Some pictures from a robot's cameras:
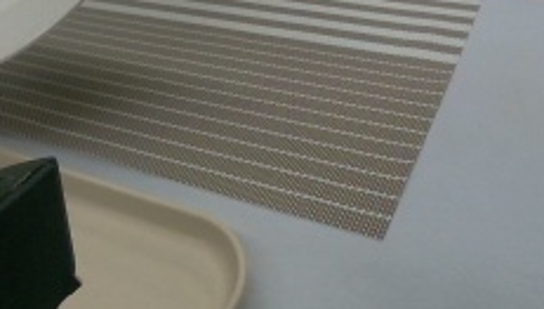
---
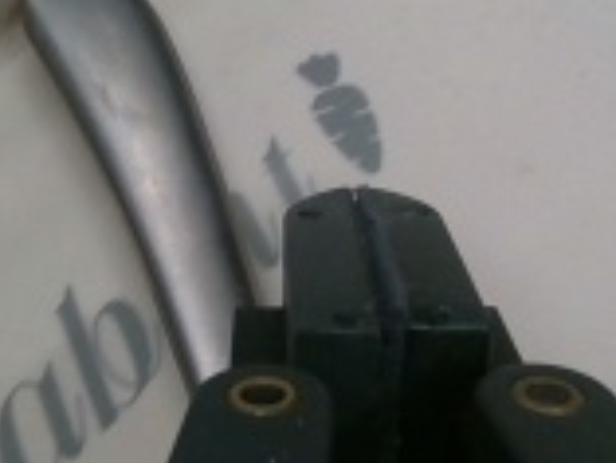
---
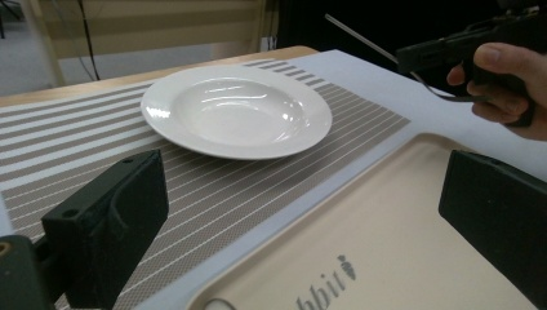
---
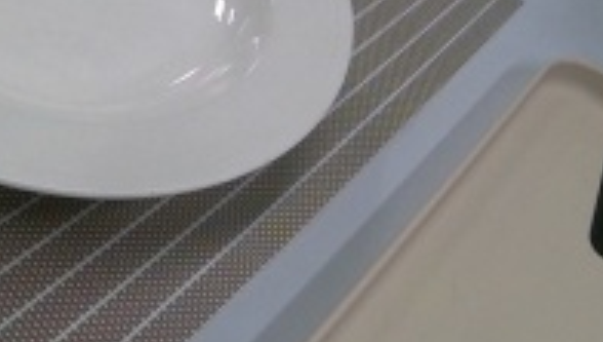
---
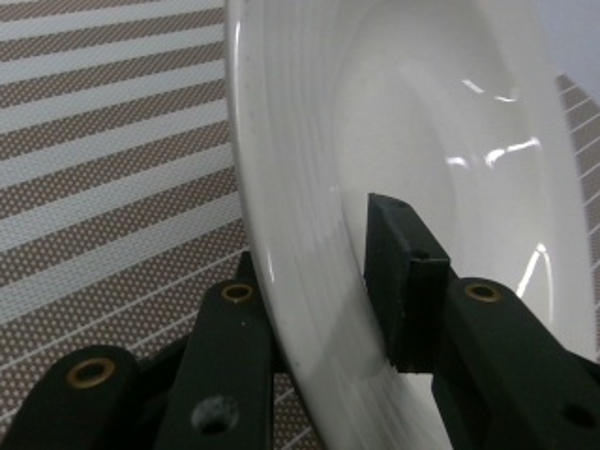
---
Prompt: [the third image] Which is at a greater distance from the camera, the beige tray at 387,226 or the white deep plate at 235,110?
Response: white deep plate

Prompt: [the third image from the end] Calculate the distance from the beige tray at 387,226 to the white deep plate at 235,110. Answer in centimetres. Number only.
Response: 22.6

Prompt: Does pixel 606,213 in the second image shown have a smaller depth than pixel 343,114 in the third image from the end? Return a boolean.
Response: True

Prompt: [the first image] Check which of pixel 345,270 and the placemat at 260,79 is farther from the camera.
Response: placemat at 260,79

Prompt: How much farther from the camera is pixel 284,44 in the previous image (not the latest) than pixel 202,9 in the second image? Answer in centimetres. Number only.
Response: 11.7

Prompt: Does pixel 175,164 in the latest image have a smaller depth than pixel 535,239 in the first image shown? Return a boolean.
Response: True

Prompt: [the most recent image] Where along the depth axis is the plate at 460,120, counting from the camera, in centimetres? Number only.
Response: 17.2

